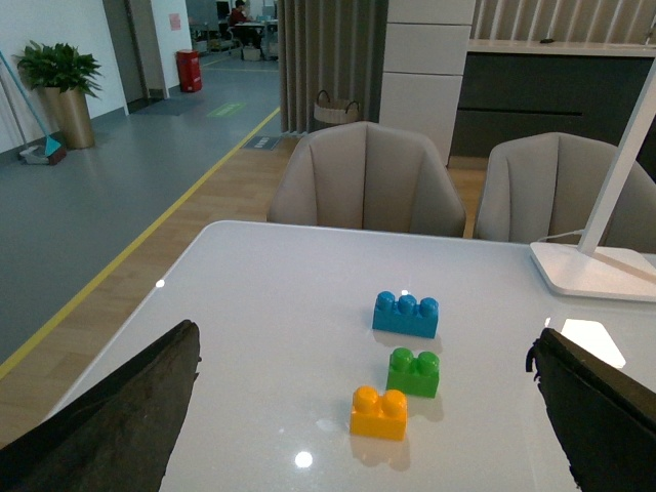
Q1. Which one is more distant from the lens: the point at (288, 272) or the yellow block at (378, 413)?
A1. point at (288, 272)

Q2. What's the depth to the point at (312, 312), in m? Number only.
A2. 0.674

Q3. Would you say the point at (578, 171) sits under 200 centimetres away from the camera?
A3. yes

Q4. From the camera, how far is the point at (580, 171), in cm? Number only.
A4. 94.9

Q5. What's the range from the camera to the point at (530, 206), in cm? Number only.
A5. 96.7

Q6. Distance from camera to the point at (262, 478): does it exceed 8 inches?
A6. yes

